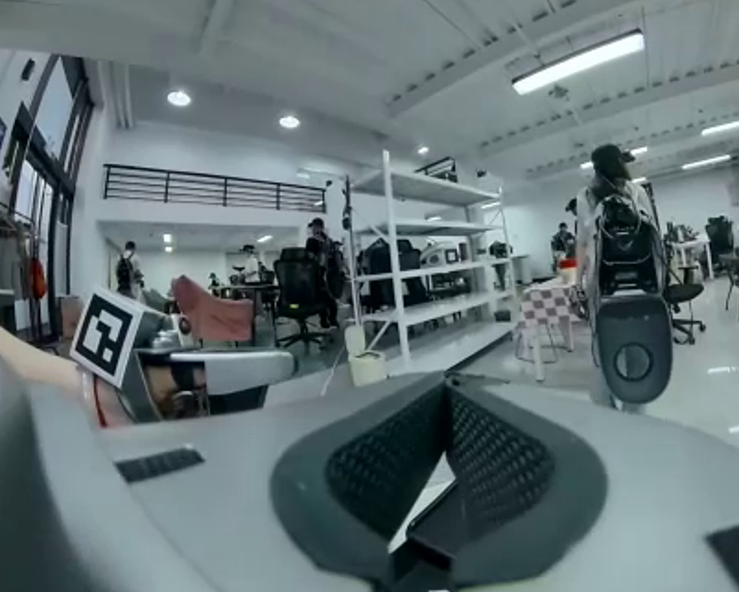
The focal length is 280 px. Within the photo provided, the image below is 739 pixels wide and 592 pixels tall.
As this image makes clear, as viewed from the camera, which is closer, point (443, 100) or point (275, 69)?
point (275, 69)

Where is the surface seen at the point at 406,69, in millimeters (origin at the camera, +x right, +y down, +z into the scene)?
(257, -2212, 2154)

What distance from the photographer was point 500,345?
3172 millimetres

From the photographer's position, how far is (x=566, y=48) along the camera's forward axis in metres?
1.49

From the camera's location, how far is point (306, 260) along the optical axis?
3.51m

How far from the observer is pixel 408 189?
8.932 feet

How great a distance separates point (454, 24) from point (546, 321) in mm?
2581

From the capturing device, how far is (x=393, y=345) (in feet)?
10.28

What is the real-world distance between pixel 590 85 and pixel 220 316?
488.2 centimetres

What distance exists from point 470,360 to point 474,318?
3.772 feet

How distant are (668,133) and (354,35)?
5640 mm

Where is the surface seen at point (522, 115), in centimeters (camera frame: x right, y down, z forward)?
(204.3, -246.1, 288.0)

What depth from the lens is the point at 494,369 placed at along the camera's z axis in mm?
2581

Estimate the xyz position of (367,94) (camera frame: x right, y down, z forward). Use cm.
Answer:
(-12.5, -222.4, 264.0)

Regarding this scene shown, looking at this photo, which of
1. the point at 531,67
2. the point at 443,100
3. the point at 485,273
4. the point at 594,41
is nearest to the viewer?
the point at 594,41

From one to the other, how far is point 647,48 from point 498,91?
180.4 centimetres

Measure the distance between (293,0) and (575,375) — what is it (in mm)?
3731

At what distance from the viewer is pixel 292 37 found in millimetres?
1741

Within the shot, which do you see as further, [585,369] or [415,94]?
[415,94]

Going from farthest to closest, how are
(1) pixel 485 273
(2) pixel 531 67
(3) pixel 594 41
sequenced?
1. (1) pixel 485 273
2. (2) pixel 531 67
3. (3) pixel 594 41

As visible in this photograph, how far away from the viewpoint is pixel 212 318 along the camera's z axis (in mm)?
2667

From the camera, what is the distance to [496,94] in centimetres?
247.2

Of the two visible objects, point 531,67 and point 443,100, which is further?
point 443,100
